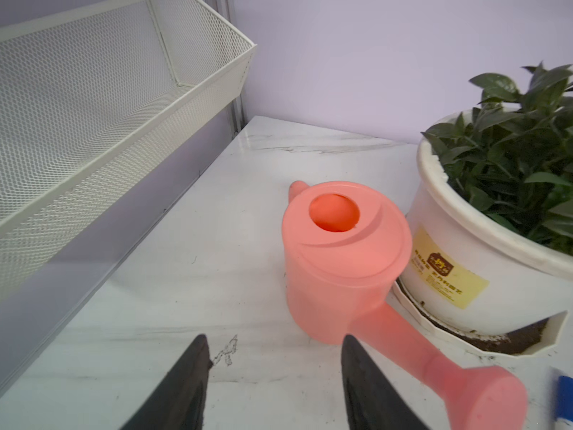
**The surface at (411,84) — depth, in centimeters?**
38.2 cm

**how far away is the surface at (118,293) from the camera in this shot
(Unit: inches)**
11.2 in

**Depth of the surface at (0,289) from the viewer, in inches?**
5.4 in

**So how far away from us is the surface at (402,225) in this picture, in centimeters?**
17.9 cm

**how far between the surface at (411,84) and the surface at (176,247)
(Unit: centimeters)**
42.0 cm

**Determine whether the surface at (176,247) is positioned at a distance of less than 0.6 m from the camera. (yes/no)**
yes

